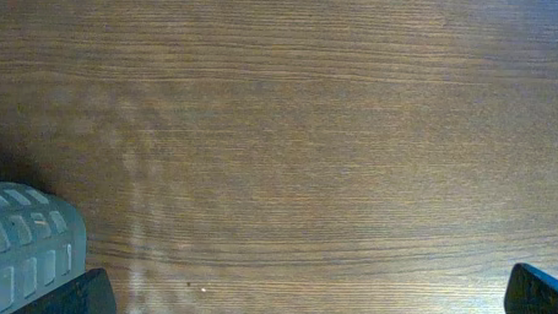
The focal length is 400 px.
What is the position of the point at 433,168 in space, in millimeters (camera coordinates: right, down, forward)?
(138, 10, 344)

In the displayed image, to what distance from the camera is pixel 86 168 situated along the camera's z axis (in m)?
0.368

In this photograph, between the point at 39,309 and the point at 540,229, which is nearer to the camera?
the point at 39,309

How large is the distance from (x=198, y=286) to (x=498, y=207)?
276 millimetres

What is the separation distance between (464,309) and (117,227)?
316 millimetres

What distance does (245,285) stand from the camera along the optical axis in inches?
14.05

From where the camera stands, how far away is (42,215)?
30.1 cm

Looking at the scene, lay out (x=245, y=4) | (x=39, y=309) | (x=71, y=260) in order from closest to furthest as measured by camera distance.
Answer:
(x=39, y=309) → (x=71, y=260) → (x=245, y=4)

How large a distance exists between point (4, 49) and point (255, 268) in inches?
11.77

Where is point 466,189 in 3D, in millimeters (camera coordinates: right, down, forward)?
(167, 29, 342)

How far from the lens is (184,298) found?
1.184 feet

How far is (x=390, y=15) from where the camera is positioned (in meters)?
0.348

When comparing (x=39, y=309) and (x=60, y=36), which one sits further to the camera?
(x=60, y=36)

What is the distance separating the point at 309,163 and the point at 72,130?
213mm

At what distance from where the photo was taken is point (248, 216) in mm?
357

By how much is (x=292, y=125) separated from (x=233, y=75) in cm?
6.9

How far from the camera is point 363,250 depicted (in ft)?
1.144

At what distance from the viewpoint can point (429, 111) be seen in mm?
345

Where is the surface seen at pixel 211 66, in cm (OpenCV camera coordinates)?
(-6.0, -8.1, 36.0)

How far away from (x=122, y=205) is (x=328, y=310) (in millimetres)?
205

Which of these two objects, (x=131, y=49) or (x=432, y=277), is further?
(x=131, y=49)

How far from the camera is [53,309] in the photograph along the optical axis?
0.081 meters

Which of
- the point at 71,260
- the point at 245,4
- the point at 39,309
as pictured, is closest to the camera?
the point at 39,309
